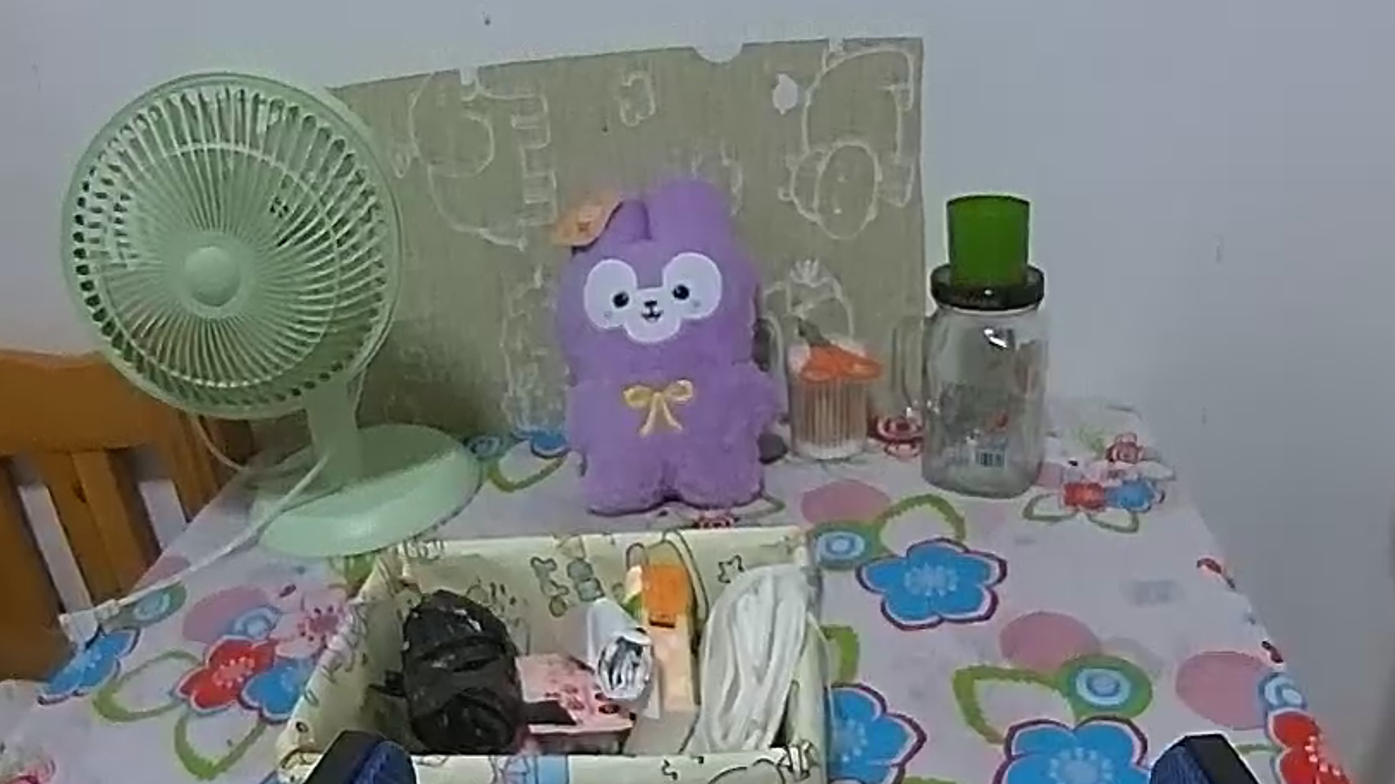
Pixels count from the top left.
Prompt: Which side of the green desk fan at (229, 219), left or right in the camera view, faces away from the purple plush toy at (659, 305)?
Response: left

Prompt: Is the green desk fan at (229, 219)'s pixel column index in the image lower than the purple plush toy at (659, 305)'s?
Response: yes

